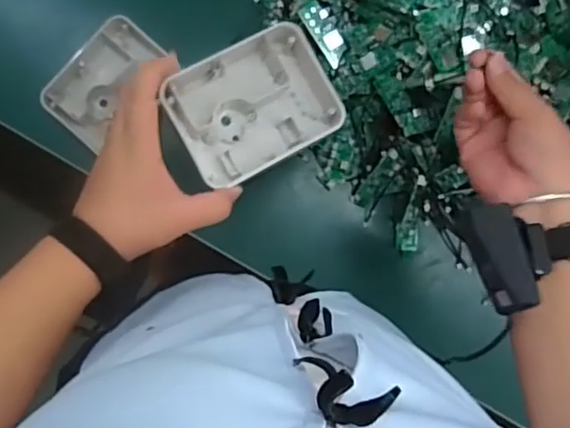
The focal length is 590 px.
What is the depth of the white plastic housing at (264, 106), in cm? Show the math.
Edge pixels: (183, 143), (322, 66)
True size ~ 13.0 cm
Size in pixels = sqrt((322 - 183)**2 + (143 - 66)**2) = 159 px
Distance from the camera = focal length * true size / size in pixels = 590 * 13.0 / 159 = 48.2 cm
